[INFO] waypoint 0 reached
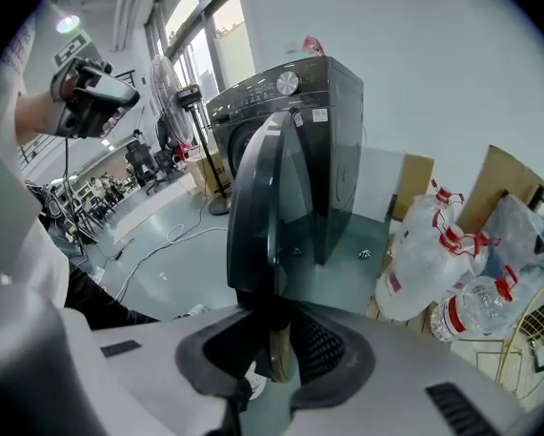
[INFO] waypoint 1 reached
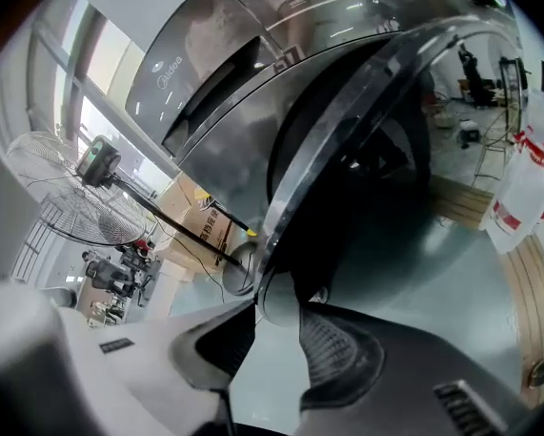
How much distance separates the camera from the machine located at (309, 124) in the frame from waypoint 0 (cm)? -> 34.6
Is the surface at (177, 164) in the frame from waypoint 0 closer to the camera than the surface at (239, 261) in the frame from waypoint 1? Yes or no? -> No
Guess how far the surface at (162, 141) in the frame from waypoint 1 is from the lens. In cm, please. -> 16.3
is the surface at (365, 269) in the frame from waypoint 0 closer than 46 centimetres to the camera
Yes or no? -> No
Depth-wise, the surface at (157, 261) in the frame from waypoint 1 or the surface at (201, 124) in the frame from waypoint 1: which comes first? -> surface at (201, 124) in the frame from waypoint 1
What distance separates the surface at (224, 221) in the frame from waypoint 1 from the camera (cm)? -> 132.7
